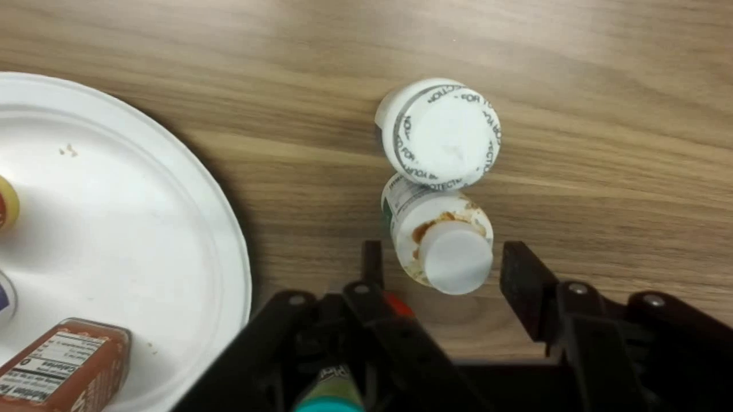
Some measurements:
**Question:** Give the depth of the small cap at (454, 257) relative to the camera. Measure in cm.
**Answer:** about 15.7 centimetres

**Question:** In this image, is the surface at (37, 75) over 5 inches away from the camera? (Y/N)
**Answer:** Y

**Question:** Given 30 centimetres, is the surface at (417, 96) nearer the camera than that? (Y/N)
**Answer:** Y

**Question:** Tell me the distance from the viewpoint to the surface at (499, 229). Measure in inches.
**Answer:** about 10.1 inches

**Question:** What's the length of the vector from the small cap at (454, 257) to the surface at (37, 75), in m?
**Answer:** about 0.217 metres

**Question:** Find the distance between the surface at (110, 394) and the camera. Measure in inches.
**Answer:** about 9.8 inches

